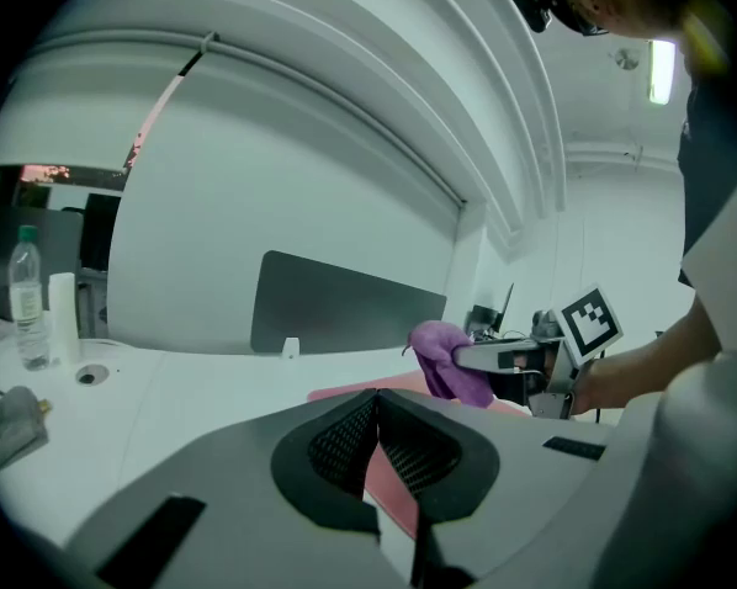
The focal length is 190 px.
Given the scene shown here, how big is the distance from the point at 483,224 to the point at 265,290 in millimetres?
1416

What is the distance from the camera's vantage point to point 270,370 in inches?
14.22

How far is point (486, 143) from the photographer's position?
848 mm

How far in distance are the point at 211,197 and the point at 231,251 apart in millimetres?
185

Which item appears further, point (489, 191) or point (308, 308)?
point (489, 191)

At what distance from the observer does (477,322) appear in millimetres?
1200

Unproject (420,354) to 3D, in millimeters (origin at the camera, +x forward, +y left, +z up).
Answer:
(241, -71, -82)

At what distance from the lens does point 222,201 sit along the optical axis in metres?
0.468

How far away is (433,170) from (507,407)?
1.245 meters

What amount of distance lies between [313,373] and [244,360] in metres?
0.162

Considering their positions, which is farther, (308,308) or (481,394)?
(308,308)

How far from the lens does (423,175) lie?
99.1cm

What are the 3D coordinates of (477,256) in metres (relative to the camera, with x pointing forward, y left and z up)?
(1.185, -0.766, 0.269)

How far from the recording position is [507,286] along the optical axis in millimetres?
1826

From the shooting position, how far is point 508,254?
5.884ft

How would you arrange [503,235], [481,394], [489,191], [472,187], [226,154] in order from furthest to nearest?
1. [503,235]
2. [489,191]
3. [472,187]
4. [226,154]
5. [481,394]

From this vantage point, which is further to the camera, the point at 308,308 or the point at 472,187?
the point at 472,187

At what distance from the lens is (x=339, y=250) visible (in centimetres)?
76.2

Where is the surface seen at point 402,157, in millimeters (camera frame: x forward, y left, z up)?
(868, -178, 744)

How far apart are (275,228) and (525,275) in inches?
91.94

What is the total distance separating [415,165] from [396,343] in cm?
98.0

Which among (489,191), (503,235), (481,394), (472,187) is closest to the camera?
(481,394)

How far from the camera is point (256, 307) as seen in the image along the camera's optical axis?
0.368m
